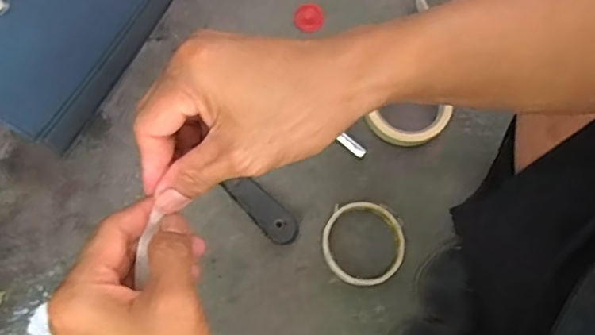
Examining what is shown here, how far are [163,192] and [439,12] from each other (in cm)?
17.8

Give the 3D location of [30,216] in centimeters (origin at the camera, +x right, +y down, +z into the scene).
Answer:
(-27.9, 5.1, 59.5)

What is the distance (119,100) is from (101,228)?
1.215ft

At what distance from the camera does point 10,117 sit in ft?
1.187

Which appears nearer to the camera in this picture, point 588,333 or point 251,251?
point 588,333

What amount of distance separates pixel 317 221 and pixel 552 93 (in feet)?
1.100

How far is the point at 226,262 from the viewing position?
1.953 feet

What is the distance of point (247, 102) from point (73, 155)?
0.397m

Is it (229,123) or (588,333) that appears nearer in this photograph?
(229,123)

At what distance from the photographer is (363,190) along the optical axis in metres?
0.627

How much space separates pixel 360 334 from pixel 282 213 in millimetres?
146

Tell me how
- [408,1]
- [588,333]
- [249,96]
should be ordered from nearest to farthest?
[249,96]
[588,333]
[408,1]

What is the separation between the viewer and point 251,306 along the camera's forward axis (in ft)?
1.912

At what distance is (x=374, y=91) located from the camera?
28.2cm

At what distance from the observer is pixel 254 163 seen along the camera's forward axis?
287mm

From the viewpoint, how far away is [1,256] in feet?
1.916

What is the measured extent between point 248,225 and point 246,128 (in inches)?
13.23

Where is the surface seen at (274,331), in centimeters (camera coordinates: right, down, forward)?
(-2.4, 16.6, 57.7)

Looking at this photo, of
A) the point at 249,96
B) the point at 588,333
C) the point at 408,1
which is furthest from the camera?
the point at 408,1

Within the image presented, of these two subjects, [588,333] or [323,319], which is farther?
[323,319]

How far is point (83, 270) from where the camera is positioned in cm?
27.3

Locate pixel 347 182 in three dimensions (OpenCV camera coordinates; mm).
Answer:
(55, 16, 623)

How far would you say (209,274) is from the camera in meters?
0.590
